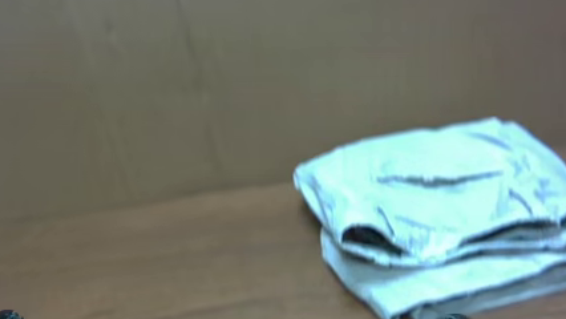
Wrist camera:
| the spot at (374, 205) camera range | 16.5 in |
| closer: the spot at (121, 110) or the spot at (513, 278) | The spot at (513, 278) |
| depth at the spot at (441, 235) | 16.2 in |
